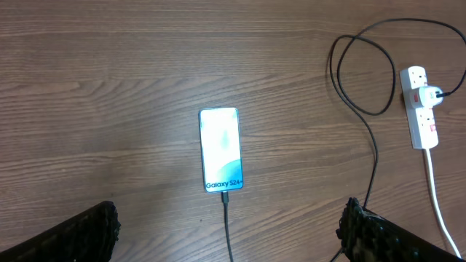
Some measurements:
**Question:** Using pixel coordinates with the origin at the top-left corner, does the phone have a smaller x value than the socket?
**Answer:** yes

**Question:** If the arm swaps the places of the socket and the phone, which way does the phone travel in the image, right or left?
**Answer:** right

